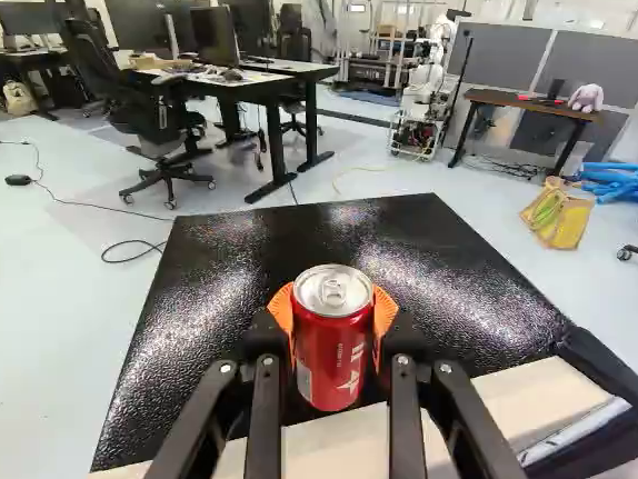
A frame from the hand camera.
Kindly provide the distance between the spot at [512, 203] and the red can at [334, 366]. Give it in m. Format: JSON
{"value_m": 2.539}

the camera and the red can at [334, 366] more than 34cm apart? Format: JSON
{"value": false}

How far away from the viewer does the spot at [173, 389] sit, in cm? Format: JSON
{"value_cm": 22.6}

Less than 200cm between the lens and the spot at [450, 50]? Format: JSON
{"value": false}

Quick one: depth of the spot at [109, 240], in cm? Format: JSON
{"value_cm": 166.1}

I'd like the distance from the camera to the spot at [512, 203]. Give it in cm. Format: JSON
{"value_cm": 211.5}

